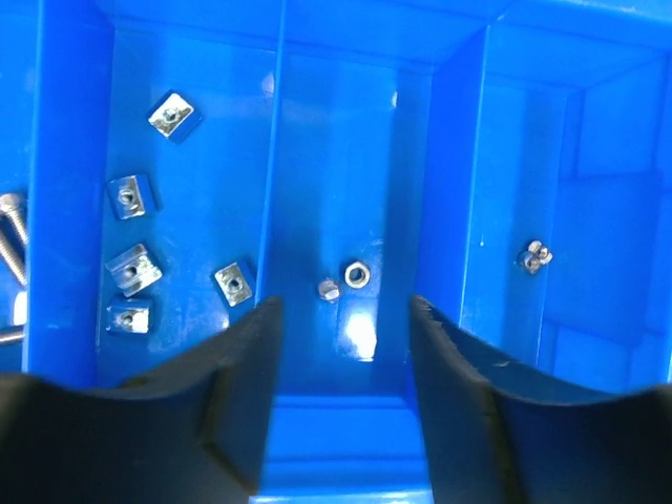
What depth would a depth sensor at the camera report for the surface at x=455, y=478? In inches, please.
3.2in
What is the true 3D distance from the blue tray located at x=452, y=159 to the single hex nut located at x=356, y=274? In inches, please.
3.0in
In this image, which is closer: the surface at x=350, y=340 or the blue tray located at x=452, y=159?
the blue tray located at x=452, y=159
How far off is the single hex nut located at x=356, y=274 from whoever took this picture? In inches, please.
8.6in
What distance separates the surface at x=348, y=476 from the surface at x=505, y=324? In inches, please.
5.1in
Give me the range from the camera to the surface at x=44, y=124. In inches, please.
5.7in
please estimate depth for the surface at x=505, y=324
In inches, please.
9.2in
